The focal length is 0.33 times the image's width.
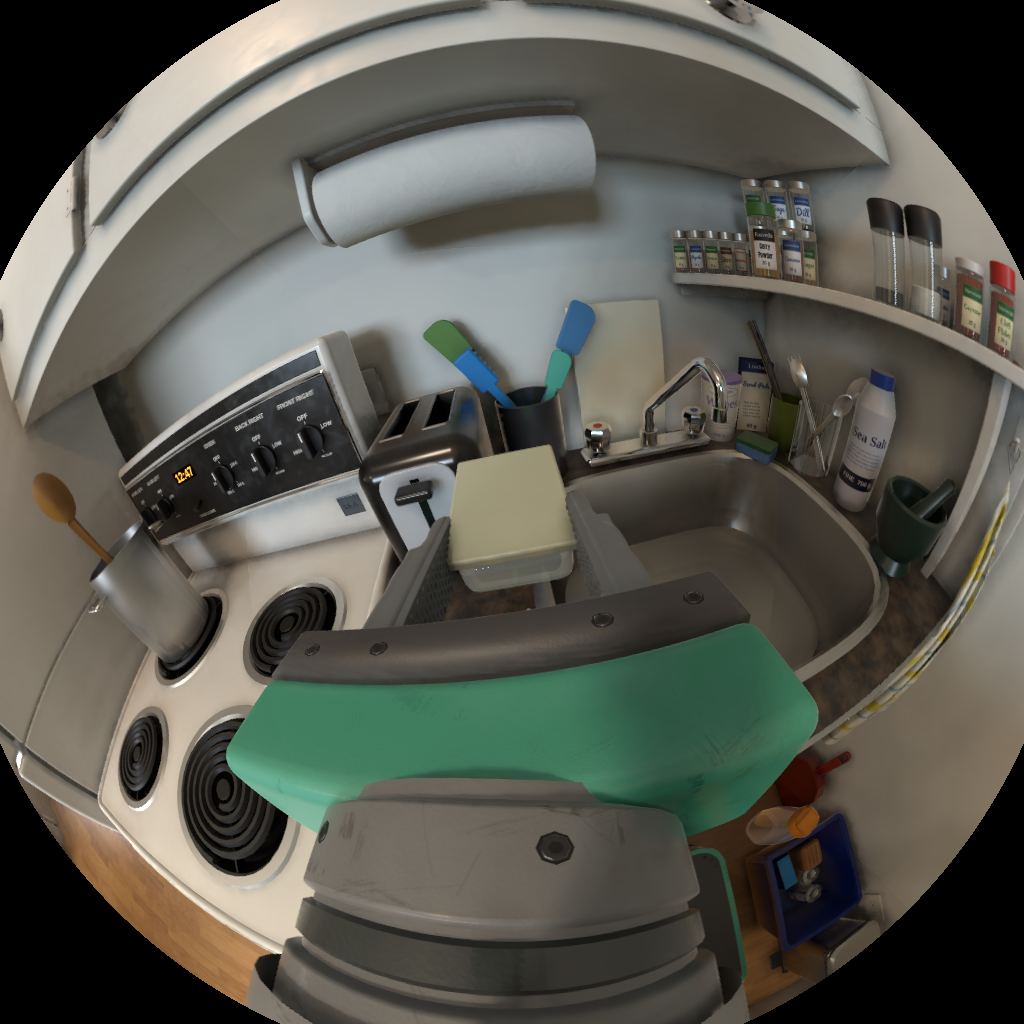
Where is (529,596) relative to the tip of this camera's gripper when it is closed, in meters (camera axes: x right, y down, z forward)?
(0.020, 0.089, 0.193)

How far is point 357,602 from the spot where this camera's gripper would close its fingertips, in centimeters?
31.7

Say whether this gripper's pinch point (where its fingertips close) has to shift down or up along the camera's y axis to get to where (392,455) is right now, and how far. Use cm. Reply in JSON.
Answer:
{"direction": "up", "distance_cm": 6.6}

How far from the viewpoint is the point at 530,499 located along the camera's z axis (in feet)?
0.582

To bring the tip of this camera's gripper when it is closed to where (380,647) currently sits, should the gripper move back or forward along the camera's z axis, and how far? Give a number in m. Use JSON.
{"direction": "back", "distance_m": 0.116}

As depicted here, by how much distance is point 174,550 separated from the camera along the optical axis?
52.2 cm

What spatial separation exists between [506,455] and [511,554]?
0.291 ft

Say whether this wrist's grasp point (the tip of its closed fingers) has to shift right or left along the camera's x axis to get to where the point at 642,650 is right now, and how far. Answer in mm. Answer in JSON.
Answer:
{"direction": "right", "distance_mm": 24}

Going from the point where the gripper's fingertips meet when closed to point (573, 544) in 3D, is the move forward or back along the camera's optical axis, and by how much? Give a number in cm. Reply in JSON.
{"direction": "back", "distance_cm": 3.7}

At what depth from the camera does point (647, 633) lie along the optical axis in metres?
0.059

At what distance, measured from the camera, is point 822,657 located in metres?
0.214

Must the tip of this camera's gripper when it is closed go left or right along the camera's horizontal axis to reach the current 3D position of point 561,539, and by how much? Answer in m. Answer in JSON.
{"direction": "right", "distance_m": 0.022}

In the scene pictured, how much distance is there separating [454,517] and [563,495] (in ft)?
0.192

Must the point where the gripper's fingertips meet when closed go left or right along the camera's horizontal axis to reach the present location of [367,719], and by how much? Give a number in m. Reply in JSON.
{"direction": "left", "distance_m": 0.026}

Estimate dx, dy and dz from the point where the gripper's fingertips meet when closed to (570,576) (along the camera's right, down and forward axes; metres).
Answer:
(0.103, 0.106, 0.397)

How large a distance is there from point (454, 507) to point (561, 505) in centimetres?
5.9

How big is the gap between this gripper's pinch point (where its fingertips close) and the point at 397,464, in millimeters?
197

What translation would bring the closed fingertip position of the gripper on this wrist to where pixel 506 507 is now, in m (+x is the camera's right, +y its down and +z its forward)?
(-0.003, -0.009, -0.009)

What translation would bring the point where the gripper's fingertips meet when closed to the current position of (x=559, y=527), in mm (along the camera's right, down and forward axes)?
(22, 0, -29)

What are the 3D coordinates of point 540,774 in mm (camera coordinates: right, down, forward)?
(4, 36, 36)
